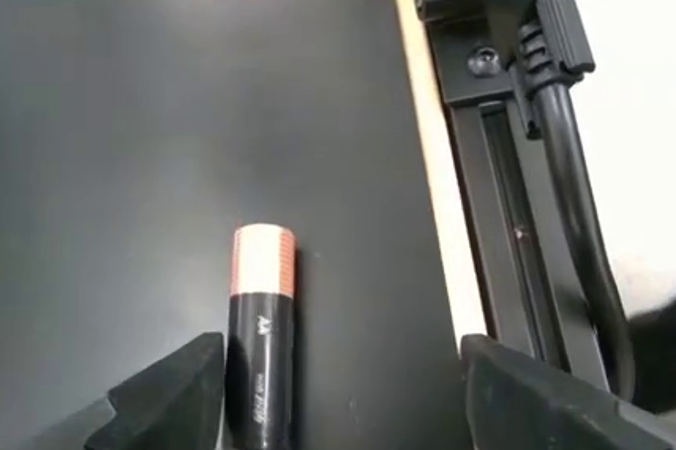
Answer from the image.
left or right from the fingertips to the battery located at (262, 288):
Left.
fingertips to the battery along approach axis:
1.3 cm.
